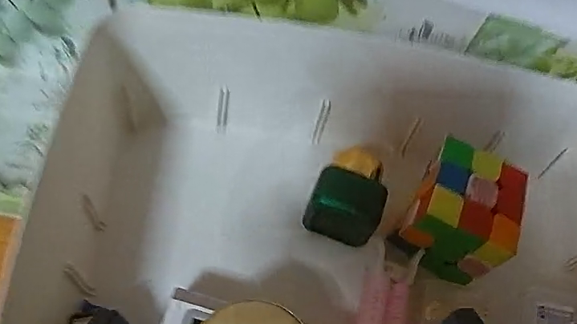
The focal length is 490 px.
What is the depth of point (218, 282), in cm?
25.7
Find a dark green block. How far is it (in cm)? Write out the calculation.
Location: (343, 209)
Endpoints: (312, 194), (381, 219)
Apparent span = sqrt((381 - 312)^2 + (219 - 194)^2) = 73 px
Real span ≈ 3.8 cm
Distance = focal length * real span / apparent span = 490 * 3.8 / 73 = 25.5 cm
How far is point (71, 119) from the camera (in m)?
0.21
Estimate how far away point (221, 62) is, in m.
0.26
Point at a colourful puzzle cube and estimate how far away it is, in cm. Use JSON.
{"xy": [464, 216], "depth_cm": 23.5}
